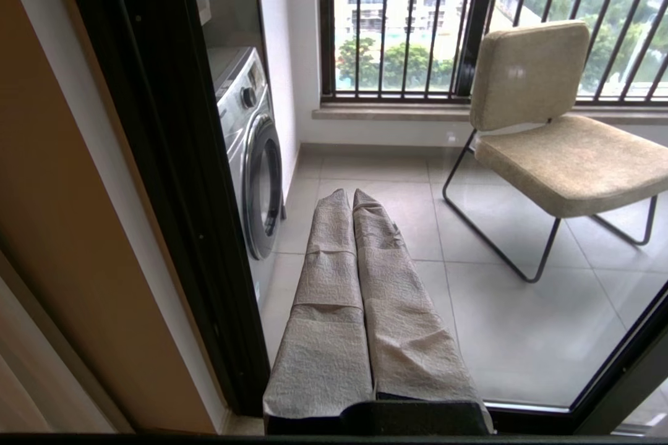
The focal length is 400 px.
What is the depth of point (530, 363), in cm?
131.7
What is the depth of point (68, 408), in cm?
80.0
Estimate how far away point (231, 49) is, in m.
1.285
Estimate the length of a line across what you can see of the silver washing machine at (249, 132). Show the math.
True size ≈ 78.0 cm
Edges: (233, 47), (274, 260)
Apparent size = sqrt((274 - 233)^2 + (260 - 47)^2) = 217 px
